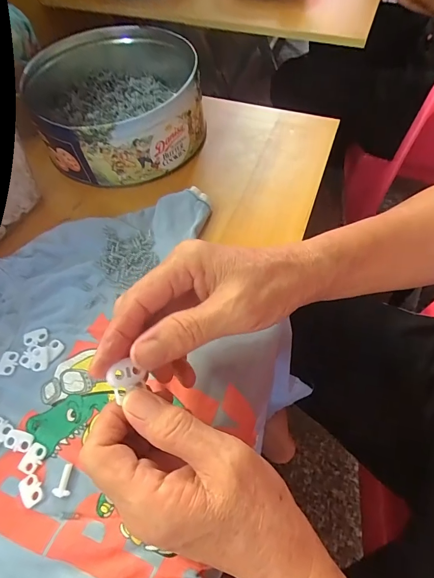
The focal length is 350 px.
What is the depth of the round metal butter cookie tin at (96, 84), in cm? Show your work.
Edges: (20, 96), (201, 96)
True size ≈ 20.8 cm
Size in the image = 201 − 20 = 181 px
Depth = focal length × true size ÷ size in the image = 350 × 20.8 ÷ 181 = 40.2 cm
